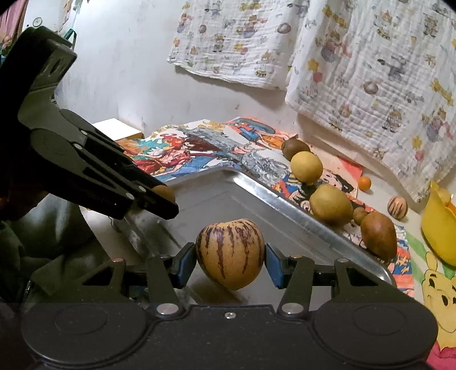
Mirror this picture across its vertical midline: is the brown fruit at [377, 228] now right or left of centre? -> left
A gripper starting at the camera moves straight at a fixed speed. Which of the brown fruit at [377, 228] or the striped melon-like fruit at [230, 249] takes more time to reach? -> the brown fruit
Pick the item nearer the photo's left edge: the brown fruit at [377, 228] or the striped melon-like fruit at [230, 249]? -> the striped melon-like fruit
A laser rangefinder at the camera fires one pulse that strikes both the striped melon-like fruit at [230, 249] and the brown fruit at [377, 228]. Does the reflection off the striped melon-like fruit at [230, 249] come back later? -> no
